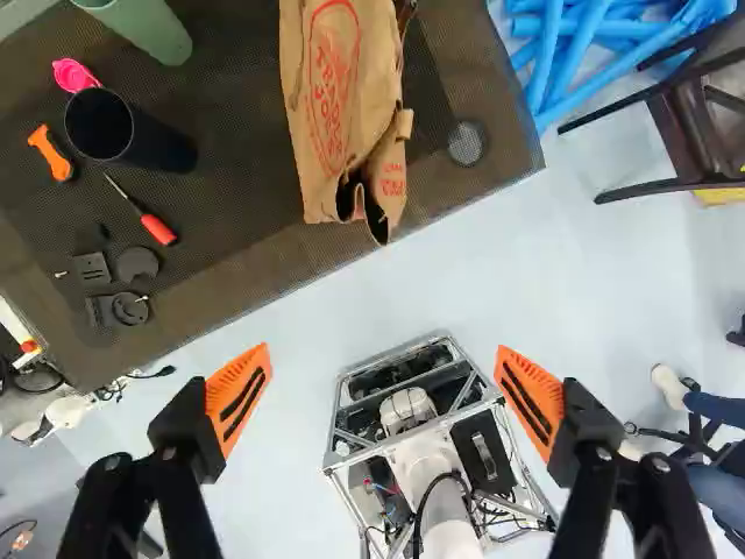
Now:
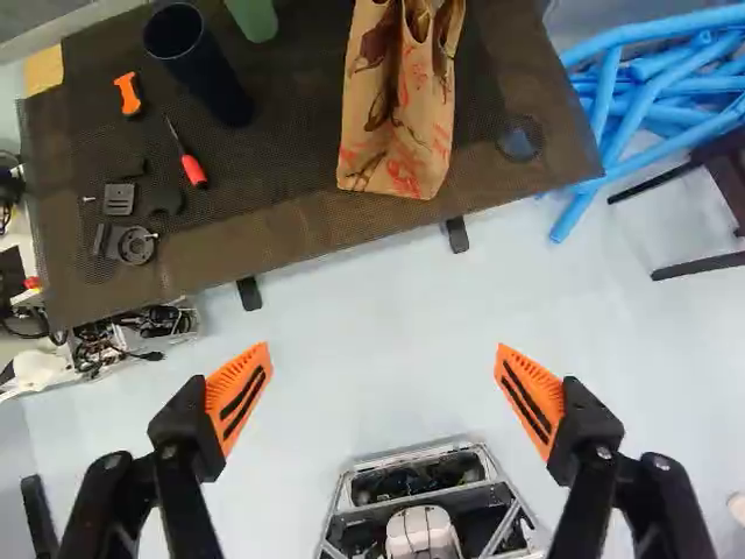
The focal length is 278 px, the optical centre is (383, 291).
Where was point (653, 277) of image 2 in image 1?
[596, 202]
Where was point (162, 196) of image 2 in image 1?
[136, 260]
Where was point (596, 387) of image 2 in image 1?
[547, 304]
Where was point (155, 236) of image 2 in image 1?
[145, 298]
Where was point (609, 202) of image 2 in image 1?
[559, 132]
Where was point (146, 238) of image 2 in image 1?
[137, 301]
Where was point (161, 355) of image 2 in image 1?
[172, 368]
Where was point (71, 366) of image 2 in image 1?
[95, 399]
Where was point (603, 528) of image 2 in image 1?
on the gripper
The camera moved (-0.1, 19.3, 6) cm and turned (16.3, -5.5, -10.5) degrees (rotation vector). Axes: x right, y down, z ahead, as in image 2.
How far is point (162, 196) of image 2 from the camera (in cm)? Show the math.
Match in image 1: (136, 260)
Lens distortion: small
Corrected for the turn = (136, 260) rotated by (-16.3, 5.5, 10.5) degrees = (184, 300)
Shift in y = 300 - 196 = 104 px
Pixels from centre = 300 - 291 = 9 px
Depth = (focal length * move down - pixels from centre * move ahead) / shift = (278 * 19.3 - 9 * 6) / 104 = (5365.4 - 54) / 104 = 5311.4 / 104 = 51.1 cm
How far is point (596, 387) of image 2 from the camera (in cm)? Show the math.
Match in image 1: (547, 304)
Lens distortion: small
Corrected for the turn = (547, 304) rotated by (-16.3, 5.5, 10.5) degrees = (586, 428)
Shift in y = 428 - 387 = 41 px
Pixels from centre = 428 - 291 = 137 px
Depth = (focal length * move down - pixels from centre * move ahead) / shift = (278 * 19.3 - 137 * 6) / 41 = (5365.4 - 822) / 41 = 4543.4 / 41 = 110.8 cm
